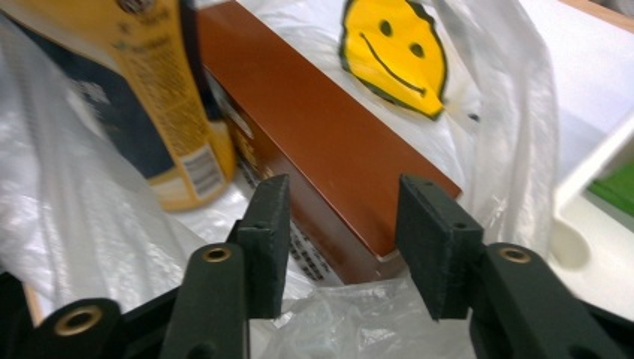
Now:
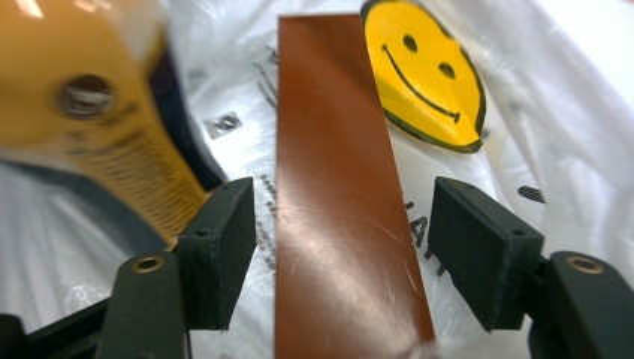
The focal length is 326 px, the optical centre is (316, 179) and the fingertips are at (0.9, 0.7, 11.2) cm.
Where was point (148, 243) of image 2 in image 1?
[157, 161]
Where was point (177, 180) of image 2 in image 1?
[188, 98]
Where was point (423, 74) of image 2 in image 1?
[396, 55]
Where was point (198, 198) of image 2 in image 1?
[203, 123]
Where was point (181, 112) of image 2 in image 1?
[194, 30]
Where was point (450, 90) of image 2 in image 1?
[419, 68]
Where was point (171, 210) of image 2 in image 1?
[180, 127]
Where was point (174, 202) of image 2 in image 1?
[184, 120]
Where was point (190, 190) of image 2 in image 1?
[198, 113]
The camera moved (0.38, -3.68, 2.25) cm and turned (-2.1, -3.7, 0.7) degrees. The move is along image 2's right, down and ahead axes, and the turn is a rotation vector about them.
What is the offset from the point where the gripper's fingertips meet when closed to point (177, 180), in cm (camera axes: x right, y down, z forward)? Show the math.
Same point in image 1: (188, 98)
Lens distortion: small
Without the rotation = (188, 98) rotated by (2.1, 3.7, -0.7) degrees = (210, 89)
Shift in y = 89 − 180 = -91 px
Pixels from centre = 89 − 179 = -90 px
Depth = (focal length × move down − pixels from centre × move ahead) / shift = (326 × (-3.68) − (-90) × 2.25) / (-91) = (-1199.68 − (-202.5)) / (-91) = -997.18 / (-91) = 11.0 cm
Right of the camera = (x − centre x) × depth / focal length = (177 − 316) × 11.0 / 326 = -4.7 cm
Down from the camera = (y − centre y) × depth / focal length = (180 − 179) × 11.0 / 326 = 0.0 cm
From the fingertips = (right, down, depth) − fingertips = (-4.7, 0.0, 11.0) − (0.9, 0.7, 11.2) = (-5.6, -0.7, -0.2) cm
Between the fingers? no
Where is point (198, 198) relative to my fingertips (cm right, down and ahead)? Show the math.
Same point in image 1: (203, 123)
Lens distortion: small
Without the rotation = (203, 123) rotated by (2.1, 3.7, -0.7) degrees = (225, 113)
Shift in y = 113 − 198 = -85 px
Pixels from centre = 113 − 179 = -66 px
Depth = (focal length × move down − pixels from centre × move ahead) / shift = (326 × (-3.68) − (-66) × 2.25) / (-85) = (-1199.68 − (-148.5)) / (-85) = -1051.18 / (-85) = 12.4 cm
Right of the camera = (x − centre x) × depth / focal length = (198 − 316) × 12.4 / 326 = -4.5 cm
Down from the camera = (y − centre y) × depth / focal length = (198 − 179) × 12.4 / 326 = 0.7 cm
From the fingertips = (right, down, depth) − fingertips = (-4.5, 0.7, 12.4) − (0.9, 0.7, 11.2) = (-5.4, 0.0, 1.2) cm
Between the fingers? no
